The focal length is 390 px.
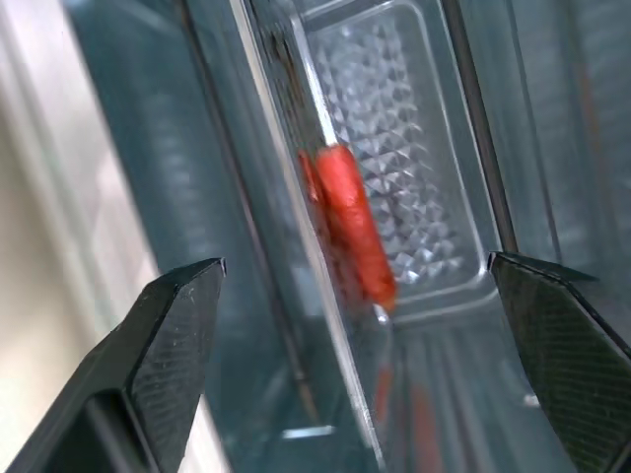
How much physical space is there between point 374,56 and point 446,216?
0.14 metres

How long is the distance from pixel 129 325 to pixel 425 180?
290mm

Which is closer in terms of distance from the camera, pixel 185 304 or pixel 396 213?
pixel 185 304

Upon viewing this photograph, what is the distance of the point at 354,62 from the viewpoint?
0.32 metres

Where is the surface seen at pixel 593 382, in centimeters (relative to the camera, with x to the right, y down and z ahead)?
(4.7, 2.4, 6.3)

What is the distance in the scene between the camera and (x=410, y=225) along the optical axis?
0.33 meters

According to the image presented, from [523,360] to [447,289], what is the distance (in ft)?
0.83

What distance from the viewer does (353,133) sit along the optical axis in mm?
322

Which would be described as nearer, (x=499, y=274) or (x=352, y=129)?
(x=499, y=274)

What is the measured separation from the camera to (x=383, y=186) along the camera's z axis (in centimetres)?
32.7

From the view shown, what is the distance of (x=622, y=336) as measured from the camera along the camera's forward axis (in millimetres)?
60

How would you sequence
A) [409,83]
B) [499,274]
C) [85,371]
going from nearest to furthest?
[85,371], [499,274], [409,83]

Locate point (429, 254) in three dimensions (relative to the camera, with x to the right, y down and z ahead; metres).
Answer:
(0.102, 0.016, 0.333)

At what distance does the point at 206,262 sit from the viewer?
0.10m

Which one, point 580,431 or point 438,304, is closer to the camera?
point 580,431

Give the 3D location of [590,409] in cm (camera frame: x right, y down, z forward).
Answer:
(4.7, 2.9, 6.5)

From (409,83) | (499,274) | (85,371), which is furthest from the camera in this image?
(409,83)

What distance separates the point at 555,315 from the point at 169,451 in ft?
0.24

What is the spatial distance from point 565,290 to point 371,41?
0.953ft

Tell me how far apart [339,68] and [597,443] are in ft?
1.01

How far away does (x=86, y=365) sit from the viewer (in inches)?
2.41

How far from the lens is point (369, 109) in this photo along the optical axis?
320 millimetres

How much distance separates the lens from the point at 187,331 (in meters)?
0.08
